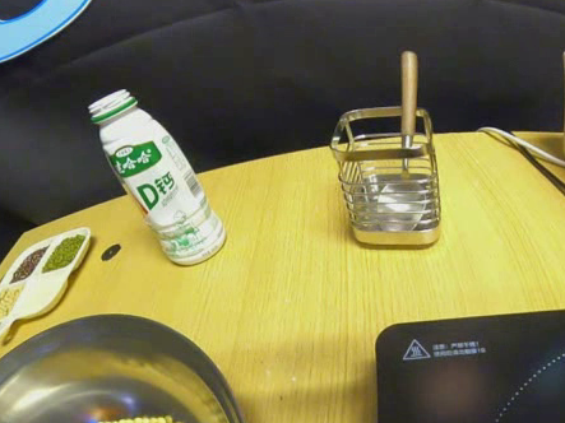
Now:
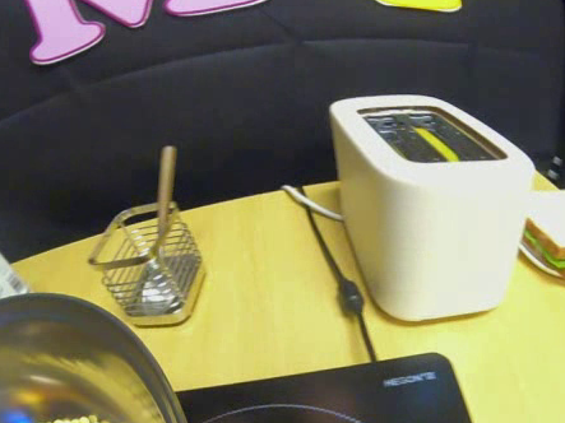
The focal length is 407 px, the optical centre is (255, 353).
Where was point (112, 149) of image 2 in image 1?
[277, 73]
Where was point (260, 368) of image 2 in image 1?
[552, 305]
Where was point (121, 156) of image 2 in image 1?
[286, 81]
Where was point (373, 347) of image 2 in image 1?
out of view
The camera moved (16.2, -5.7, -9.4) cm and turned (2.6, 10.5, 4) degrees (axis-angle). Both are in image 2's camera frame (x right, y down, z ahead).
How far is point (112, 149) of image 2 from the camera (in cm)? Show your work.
Match in image 1: (277, 73)
Lens distortion: too large to triangulate
Depth ~ 58.8 cm
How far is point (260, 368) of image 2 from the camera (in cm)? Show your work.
Match in image 1: (552, 305)
Lens distortion: too large to triangulate
Depth ~ 36.8 cm
